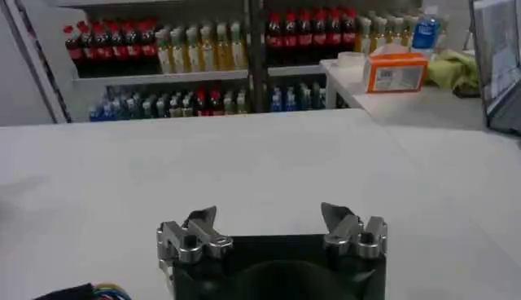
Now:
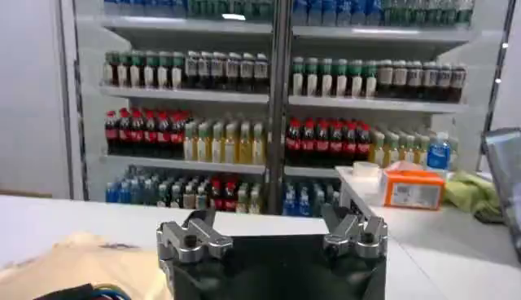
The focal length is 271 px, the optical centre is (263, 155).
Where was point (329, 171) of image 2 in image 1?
[314, 67]
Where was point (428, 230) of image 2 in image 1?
[408, 110]
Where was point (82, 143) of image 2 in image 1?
[47, 68]
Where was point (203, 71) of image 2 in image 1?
out of view
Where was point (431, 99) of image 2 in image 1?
out of view
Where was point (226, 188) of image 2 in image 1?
[211, 98]
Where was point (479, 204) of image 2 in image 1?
[459, 80]
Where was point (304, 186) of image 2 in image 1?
[290, 86]
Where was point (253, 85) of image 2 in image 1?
out of view
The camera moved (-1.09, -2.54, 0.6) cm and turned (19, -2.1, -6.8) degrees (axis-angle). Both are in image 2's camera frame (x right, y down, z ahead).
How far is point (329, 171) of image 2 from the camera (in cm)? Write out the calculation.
Same point in image 1: (314, 67)
Lens distortion: small
Without the rotation = (314, 67) rotated by (-19, 2.1, 6.8) degrees = (326, 166)
Parallax in y = 166 − 171 = -5 px, too small to triangulate
Estimated depth ≈ 133.5 cm
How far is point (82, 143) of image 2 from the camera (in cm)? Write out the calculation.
Same point in image 1: (47, 68)
Lens distortion: small
Without the rotation = (47, 68) rotated by (-19, 2.1, 6.8) degrees = (81, 140)
Parallax in y = 140 − 143 = -3 px, too small to triangulate
Estimated depth ≈ 133.2 cm
